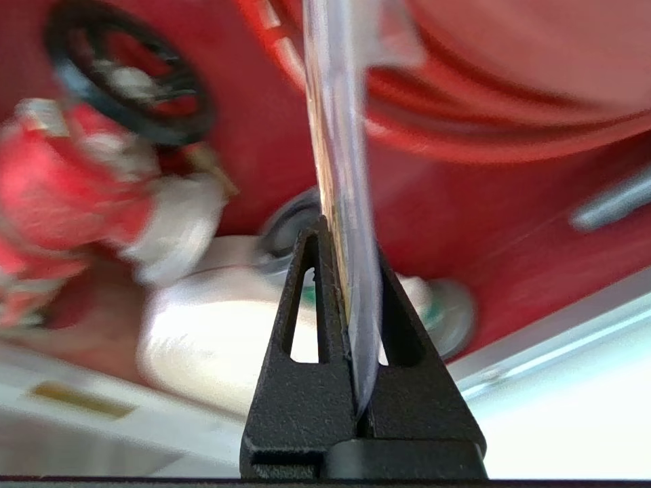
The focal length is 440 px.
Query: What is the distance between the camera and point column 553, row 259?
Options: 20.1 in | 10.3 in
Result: 20.1 in
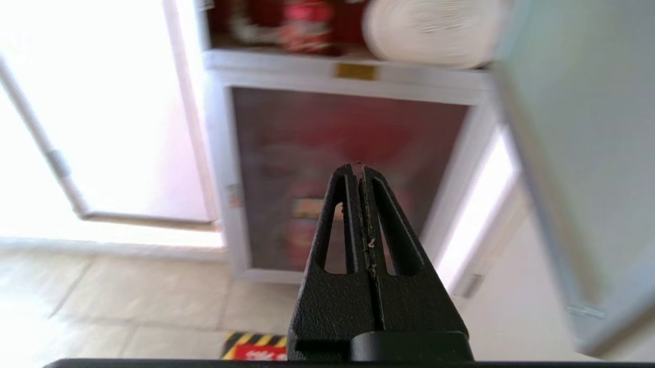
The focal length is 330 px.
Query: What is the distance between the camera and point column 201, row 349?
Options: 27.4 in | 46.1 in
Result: 46.1 in
